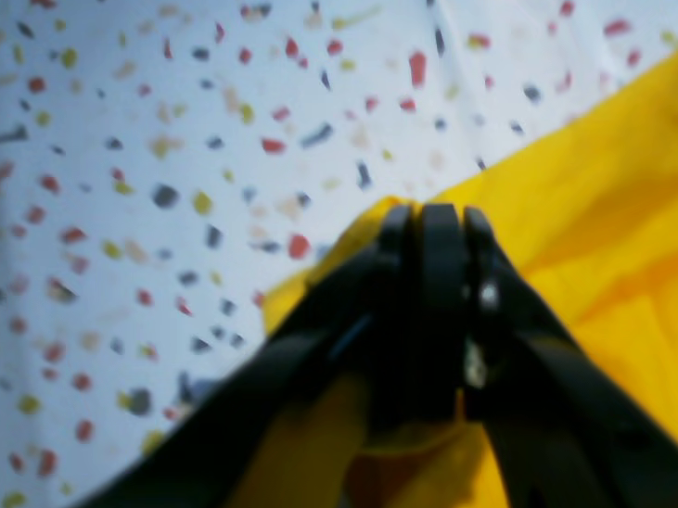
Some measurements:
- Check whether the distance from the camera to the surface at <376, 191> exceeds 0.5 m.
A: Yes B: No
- B
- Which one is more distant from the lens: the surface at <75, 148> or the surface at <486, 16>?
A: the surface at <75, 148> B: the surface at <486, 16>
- A
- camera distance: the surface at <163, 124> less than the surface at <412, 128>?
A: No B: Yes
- A
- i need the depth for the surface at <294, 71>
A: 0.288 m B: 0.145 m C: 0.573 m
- A
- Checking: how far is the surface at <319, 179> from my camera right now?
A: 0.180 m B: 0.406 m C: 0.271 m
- C
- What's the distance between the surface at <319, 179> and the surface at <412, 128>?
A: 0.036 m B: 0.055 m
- B
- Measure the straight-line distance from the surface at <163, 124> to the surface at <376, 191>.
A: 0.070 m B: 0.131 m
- B
